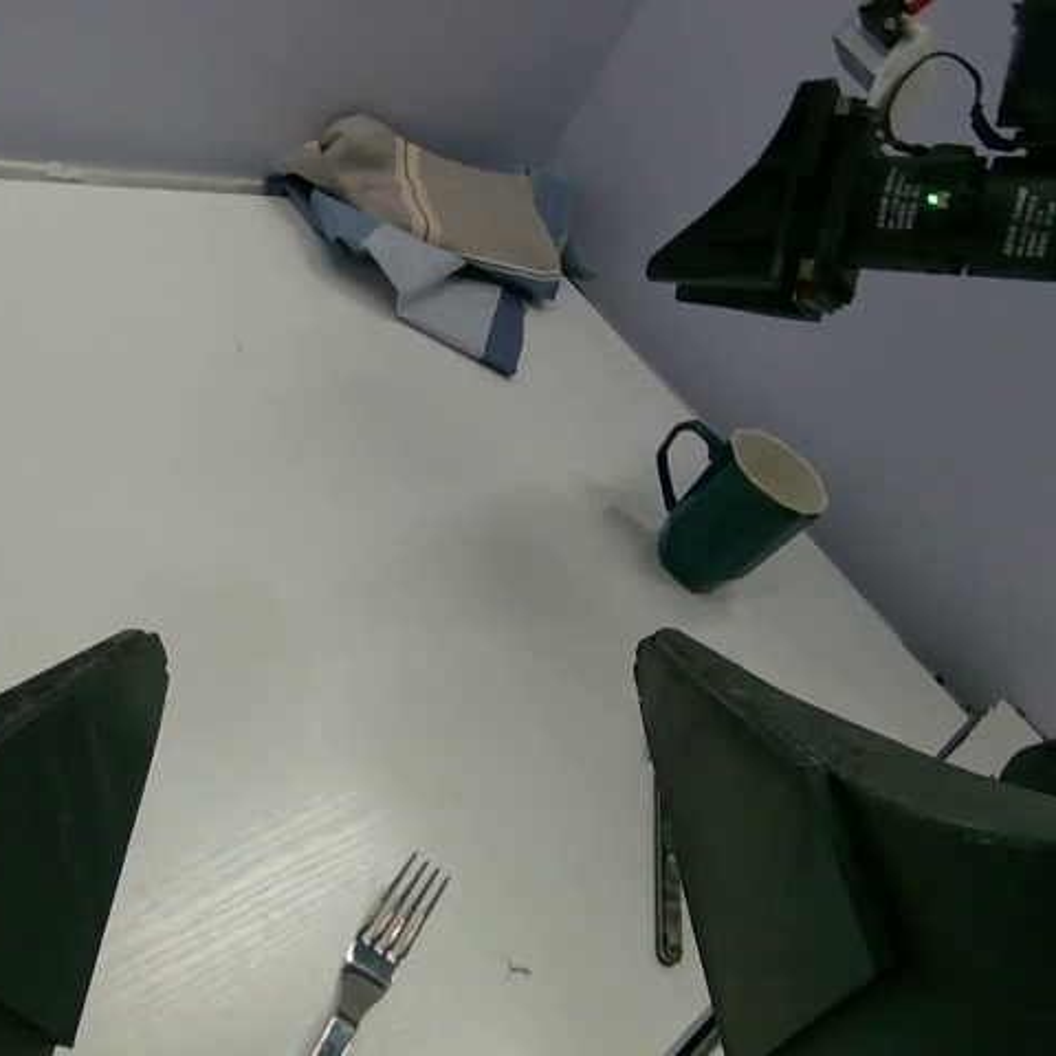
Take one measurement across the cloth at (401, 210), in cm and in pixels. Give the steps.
Physical size ≈ 27.6 cm
Edge pixels: (292, 154), (556, 290)
Size in the image = √((556 - 292)² + (290 - 154)²) = 297 px
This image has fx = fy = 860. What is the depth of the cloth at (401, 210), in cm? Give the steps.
Distance = focal length · physical size / size in the image = 860 · 27.6 / 297 = 79.9 cm
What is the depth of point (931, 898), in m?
0.062
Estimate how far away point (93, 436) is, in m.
0.491
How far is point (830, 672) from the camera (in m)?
0.681
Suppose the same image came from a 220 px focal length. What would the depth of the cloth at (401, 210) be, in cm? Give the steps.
Distance = focal length · physical size / size in the image = 220 · 27.6 / 297 = 20.4 cm
